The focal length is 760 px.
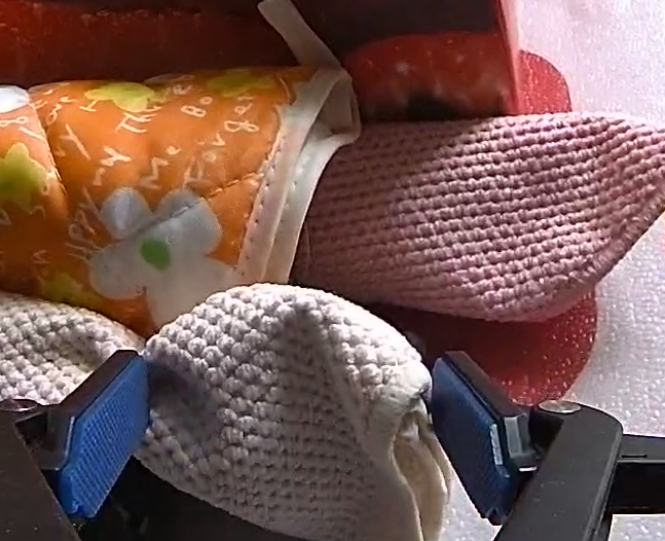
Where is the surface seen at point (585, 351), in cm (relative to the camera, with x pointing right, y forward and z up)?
(7.3, 21.5, -2.4)

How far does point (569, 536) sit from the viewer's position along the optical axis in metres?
0.069

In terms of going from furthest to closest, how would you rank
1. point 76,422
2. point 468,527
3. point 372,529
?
point 468,527 → point 372,529 → point 76,422

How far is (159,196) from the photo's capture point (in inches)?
6.95

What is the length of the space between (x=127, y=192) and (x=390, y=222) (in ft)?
0.254

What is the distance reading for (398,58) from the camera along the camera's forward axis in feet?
0.716

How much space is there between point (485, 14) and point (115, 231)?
11.6cm

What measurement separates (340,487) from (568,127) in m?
0.130

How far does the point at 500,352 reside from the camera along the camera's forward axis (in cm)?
22.3

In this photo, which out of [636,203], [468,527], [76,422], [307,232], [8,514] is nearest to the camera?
[8,514]

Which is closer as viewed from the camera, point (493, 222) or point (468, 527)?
point (468, 527)

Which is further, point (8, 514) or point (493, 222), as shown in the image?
point (493, 222)

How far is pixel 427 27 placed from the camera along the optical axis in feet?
0.684

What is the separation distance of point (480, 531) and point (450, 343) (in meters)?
0.070

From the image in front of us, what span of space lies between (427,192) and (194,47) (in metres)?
0.083

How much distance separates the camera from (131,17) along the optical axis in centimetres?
21.9

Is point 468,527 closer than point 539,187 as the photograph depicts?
Yes

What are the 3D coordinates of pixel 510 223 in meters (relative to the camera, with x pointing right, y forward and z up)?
(0.050, 0.214, 0.013)

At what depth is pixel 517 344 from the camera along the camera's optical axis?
0.224 metres

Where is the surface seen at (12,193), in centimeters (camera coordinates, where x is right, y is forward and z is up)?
(-7.9, 17.7, 1.8)

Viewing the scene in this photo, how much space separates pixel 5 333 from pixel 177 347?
5.6cm

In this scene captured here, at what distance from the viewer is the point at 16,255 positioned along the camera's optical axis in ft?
0.603

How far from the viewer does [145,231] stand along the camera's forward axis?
178mm
